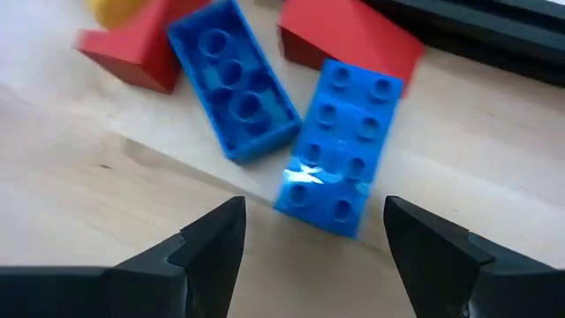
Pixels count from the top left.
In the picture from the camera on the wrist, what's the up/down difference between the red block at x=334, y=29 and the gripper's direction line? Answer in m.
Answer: up 0.065 metres
